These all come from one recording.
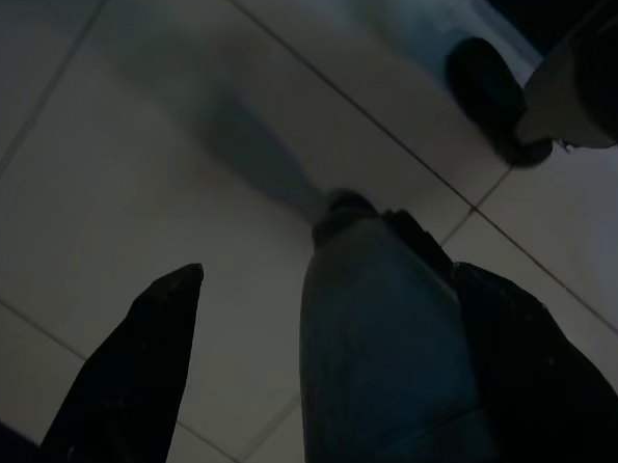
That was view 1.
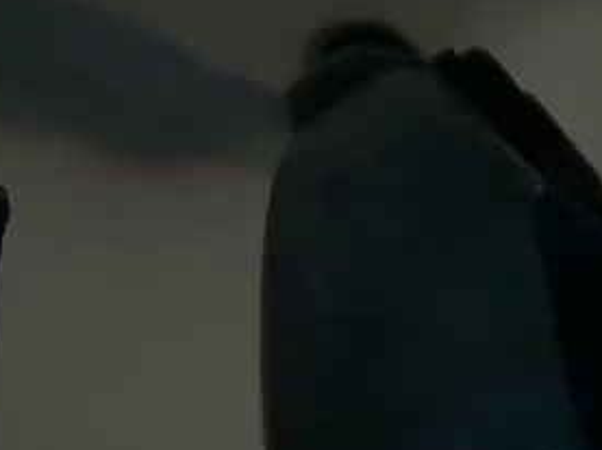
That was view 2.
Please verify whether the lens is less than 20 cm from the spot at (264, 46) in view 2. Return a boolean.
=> False
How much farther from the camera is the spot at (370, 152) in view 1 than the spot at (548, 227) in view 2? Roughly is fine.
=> 48 cm.
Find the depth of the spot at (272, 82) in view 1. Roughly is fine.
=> Approx. 57 cm.
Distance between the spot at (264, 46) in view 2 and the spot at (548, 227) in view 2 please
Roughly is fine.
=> Approx. 47 cm.
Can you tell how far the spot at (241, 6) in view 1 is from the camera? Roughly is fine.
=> Approx. 54 cm.
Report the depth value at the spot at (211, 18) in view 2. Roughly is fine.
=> Approx. 55 cm.
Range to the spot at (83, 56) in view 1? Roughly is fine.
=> Approx. 57 cm.
